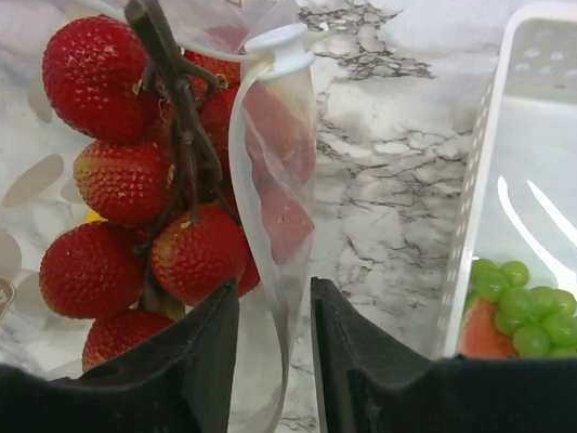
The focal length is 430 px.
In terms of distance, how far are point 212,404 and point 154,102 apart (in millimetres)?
100

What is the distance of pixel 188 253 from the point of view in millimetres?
147

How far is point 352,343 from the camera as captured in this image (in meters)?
0.087

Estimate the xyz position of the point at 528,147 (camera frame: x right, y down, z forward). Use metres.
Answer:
(0.166, -0.047, 0.290)

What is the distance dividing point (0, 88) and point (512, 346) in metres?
0.448

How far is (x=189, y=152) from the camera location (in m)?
0.133

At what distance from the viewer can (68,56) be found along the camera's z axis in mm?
128

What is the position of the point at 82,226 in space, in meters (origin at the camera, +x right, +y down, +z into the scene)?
(-0.077, 0.004, 0.160)

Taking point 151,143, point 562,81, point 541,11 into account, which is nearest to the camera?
point 151,143

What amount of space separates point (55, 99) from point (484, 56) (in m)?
0.287

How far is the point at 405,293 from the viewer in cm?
29.2

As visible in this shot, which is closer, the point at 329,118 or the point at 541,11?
the point at 541,11

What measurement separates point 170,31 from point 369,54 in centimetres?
26.0

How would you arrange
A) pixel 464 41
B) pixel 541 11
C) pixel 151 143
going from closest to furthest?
pixel 151 143, pixel 541 11, pixel 464 41

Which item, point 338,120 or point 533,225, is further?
point 338,120

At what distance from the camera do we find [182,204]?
0.526ft

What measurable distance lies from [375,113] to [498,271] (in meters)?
0.140

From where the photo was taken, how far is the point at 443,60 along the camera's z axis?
312 millimetres

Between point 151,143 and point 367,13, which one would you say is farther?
point 367,13

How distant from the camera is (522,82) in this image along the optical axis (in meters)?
0.278

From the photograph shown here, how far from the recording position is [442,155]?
302 mm

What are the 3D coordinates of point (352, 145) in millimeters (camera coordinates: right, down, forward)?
(47, -52, 314)

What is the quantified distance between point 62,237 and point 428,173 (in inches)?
9.31
